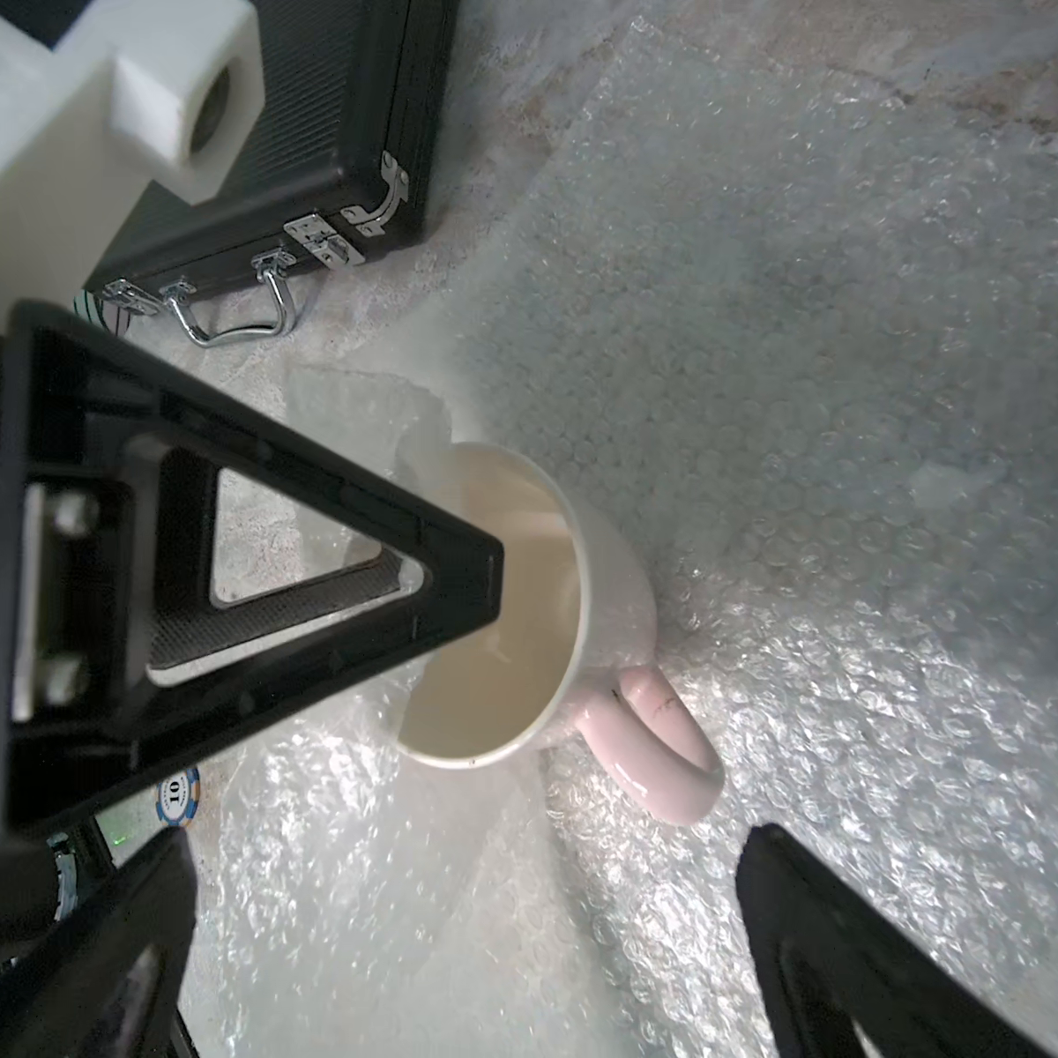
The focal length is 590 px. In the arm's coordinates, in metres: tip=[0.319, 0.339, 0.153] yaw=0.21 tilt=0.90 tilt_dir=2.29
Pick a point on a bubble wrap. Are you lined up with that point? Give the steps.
Bubble wrap: pixel (896, 365)
Spot straight below the gripper: (673, 781)
Offset right in the image ≈ 0.088 m
Offset up in the image ≈ 0.130 m
Image right, in the arm's axes = (cos(yaw), sin(yaw)) = (cos(0.21), sin(0.21)) = (0.978, 0.208)
Image up, in the arm's axes = (-sin(yaw), cos(yaw)) = (-0.208, 0.978)
Move = offset right · image right + offset up · image up = 0.088 · (0.978, 0.208) + 0.130 · (-0.208, 0.978) = (0.059, 0.145) m
Target = tip + move = (0.319, 0.339) + (0.059, 0.145) = (0.378, 0.484) m
Length of the move = √(0.059² + 0.145²) = 0.157 m
Lined up (within 0.02 m)? 0.157 ≥ 0.02, so no
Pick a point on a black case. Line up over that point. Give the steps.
Black case: pixel (355, 56)
Spot straight below the gripper: (673, 781)
Offset right in the image ≈ -0.111 m
Offset up in the image ≈ 0.322 m
Image right, in the arm's axes = (cos(yaw), sin(yaw)) = (cos(0.21), sin(0.21)) = (0.978, 0.208)
Image up, in the arm's axes = (-sin(yaw), cos(yaw)) = (-0.208, 0.978)
Move = offset right · image right + offset up · image up = -0.111 · (0.978, 0.208) + 0.322 · (-0.208, 0.978) = (-0.176, 0.292) m
Target = tip + move = (0.319, 0.339) + (-0.176, 0.292) = (0.143, 0.631) m
Length of the move = √((-0.176)² + 0.292²) = 0.341 m
Lined up already (within 0.02 m)? 0.341 ≥ 0.02, so no
